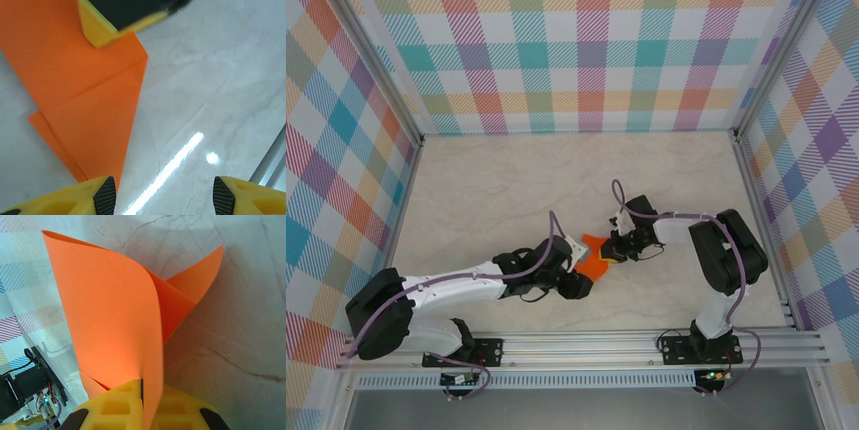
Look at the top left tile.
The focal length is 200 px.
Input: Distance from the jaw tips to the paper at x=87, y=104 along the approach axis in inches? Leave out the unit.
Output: 2.9
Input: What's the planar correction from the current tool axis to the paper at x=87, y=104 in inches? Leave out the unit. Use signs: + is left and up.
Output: +2.3, +0.3
